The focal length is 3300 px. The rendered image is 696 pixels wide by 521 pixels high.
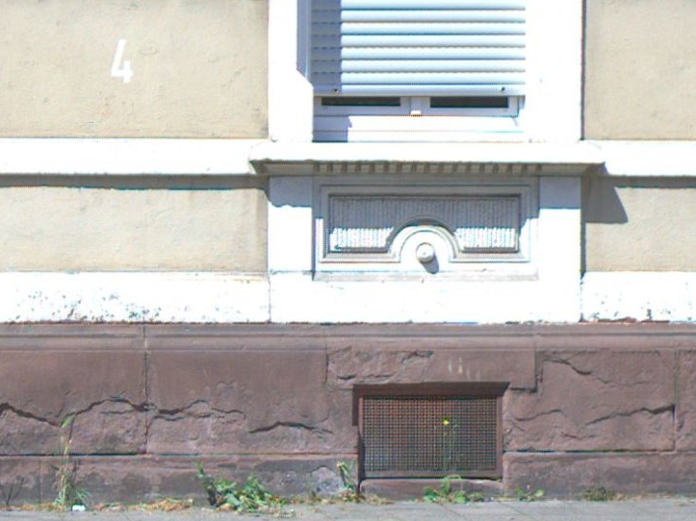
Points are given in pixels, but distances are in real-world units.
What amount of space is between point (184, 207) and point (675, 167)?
93.3 inches

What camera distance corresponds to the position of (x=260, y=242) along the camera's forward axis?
1557cm

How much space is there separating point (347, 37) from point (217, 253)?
1.23 meters

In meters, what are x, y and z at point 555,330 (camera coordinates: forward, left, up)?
(15.76, -0.99, -0.33)

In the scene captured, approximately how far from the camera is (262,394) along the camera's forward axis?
15434mm

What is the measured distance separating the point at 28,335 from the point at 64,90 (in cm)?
116

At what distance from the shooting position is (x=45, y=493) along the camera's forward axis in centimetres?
1524

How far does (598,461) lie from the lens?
15.7 metres

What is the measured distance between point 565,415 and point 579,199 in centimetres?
103

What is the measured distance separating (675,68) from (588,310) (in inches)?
48.2

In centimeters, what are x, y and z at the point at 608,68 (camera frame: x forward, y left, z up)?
(1582, -124, 91)

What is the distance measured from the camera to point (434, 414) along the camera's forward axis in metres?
15.6

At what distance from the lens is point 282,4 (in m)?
15.6

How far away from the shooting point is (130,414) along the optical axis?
15.3 metres

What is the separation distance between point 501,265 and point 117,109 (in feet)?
6.48

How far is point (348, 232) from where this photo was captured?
51.4ft

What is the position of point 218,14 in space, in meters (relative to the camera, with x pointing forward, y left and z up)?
(15.52, 0.61, 1.15)

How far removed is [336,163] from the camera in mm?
15488
